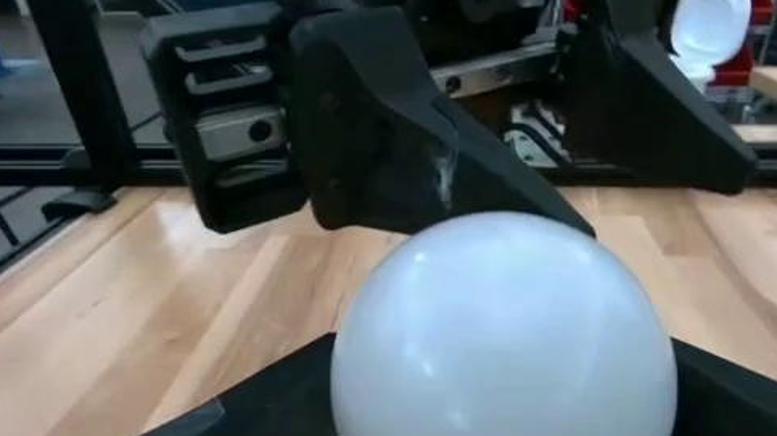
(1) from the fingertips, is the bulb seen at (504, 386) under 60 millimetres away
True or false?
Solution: true
